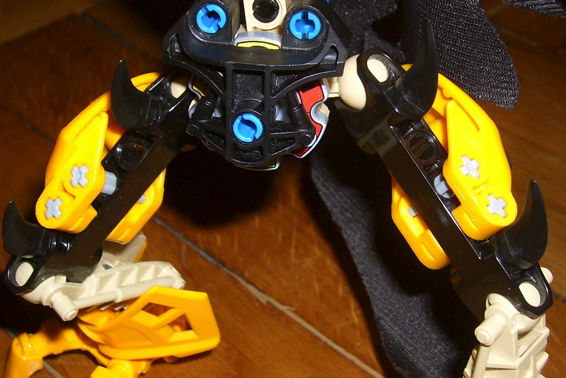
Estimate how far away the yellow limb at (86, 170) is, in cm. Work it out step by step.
Opposite edges: (133, 79), (133, 237)
True size ≈ 3.2 cm
Apparent size = 237 − 79 = 158 px
Focal length ≈ 850 px
Depth = focal length × true size / apparent size = 850 × 3.2 / 158 = 17.2 cm
